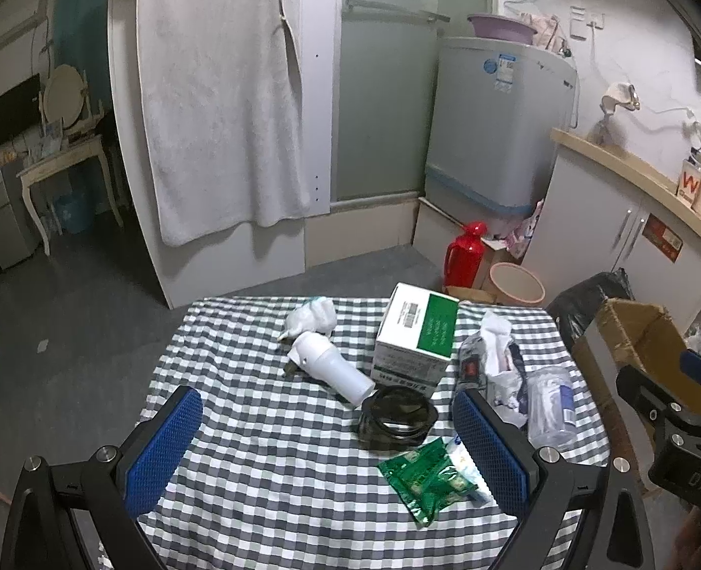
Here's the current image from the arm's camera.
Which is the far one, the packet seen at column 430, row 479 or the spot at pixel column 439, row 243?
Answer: the spot at pixel column 439, row 243
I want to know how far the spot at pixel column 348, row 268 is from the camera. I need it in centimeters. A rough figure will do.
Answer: 136 centimeters
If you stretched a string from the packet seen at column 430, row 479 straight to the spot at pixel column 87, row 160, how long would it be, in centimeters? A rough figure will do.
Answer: 270 centimeters
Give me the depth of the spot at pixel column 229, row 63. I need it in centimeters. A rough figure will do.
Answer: 67 centimeters
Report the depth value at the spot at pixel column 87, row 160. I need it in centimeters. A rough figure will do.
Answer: 154 centimeters
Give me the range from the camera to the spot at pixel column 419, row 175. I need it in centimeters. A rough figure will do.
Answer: 134 centimeters
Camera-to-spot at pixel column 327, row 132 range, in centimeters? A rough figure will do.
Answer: 103 centimeters
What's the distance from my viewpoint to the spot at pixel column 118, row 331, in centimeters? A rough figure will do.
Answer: 99 centimeters
